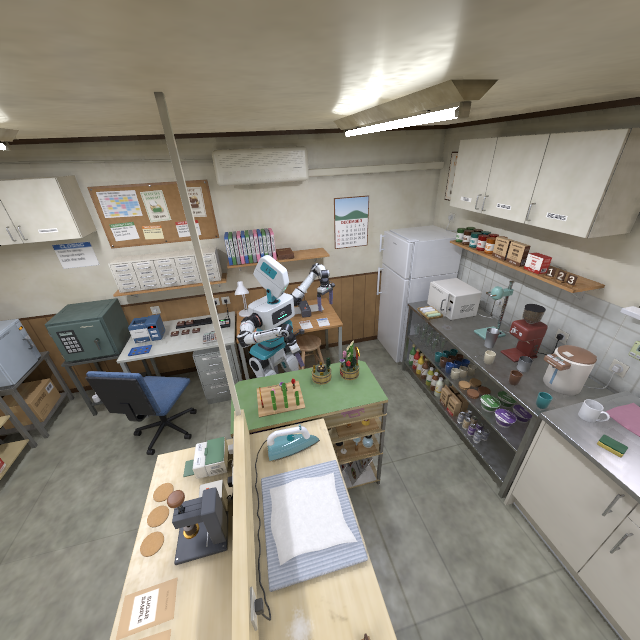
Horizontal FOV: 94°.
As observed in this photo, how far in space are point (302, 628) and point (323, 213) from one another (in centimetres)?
295.0

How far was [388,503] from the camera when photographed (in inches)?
84.24

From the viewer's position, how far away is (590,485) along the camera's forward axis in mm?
1483

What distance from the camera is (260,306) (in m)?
2.15

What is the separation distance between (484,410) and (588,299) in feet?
3.29

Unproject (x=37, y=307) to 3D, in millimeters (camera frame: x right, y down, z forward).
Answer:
(-2682, -119, 2816)

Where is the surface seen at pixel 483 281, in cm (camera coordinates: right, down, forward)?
(152.4, -35.9, 276.6)

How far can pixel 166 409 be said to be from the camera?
2.42 meters

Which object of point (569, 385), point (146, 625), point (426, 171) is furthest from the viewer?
point (426, 171)

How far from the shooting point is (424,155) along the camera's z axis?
9.862ft

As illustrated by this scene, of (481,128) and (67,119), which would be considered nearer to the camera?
(67,119)

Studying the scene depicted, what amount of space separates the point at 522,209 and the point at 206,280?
1996mm

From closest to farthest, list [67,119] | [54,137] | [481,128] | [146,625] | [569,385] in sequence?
[146,625], [67,119], [569,385], [54,137], [481,128]

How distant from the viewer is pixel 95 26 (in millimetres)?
435

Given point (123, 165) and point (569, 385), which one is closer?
point (569, 385)

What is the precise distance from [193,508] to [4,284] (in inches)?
117.86

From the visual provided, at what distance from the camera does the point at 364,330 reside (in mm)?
3874

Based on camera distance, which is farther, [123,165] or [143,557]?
[123,165]

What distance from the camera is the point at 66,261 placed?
2691 mm

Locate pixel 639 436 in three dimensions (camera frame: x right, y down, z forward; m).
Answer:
(1.603, 0.584, 1.488)

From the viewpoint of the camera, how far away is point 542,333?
204.5 centimetres

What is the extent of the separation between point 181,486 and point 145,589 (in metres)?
0.39

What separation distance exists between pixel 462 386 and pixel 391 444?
2.546ft
